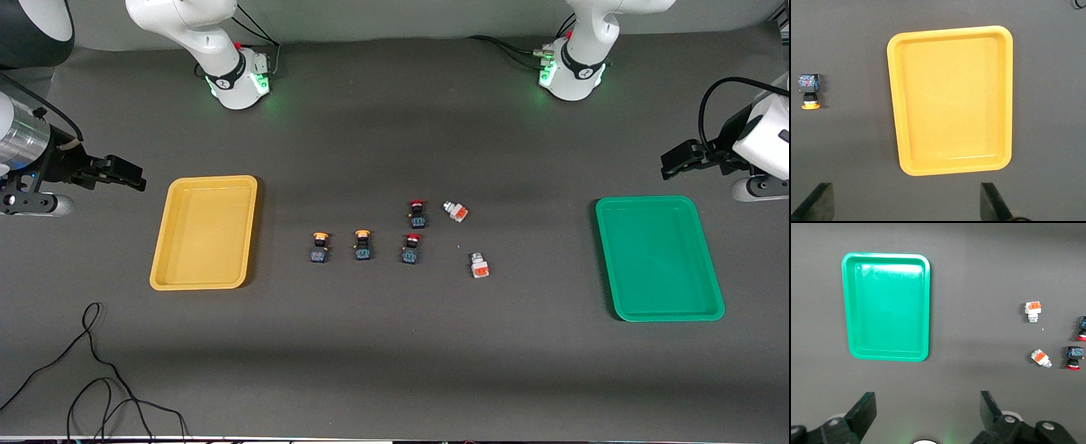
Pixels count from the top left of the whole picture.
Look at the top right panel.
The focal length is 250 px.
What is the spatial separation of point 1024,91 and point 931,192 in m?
0.34

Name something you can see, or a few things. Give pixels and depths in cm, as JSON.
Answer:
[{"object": "yellow tray", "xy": [952, 100], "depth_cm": 58.5}]

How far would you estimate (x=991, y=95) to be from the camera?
58.9 centimetres

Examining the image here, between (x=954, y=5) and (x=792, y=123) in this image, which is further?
(x=792, y=123)

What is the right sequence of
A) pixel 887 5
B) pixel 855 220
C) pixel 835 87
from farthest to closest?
pixel 855 220 > pixel 835 87 > pixel 887 5

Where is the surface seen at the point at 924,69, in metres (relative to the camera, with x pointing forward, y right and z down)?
(0.560, -0.032, -0.092)

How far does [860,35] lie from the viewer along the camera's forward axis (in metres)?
0.53

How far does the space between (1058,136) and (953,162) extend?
263 millimetres

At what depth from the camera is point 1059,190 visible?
67.8 centimetres

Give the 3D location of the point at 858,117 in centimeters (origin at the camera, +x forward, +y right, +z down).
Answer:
(58.5, -19.1, 1.5)

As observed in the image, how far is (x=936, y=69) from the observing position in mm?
562

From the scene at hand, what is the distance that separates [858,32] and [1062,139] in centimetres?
54.4

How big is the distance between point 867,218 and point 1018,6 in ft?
2.09

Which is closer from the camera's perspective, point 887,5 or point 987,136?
point 887,5

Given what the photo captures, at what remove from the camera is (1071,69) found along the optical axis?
0.59 meters

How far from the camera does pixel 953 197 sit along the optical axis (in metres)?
0.66

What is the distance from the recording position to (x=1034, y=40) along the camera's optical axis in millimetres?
565

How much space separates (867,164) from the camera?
2.039 feet
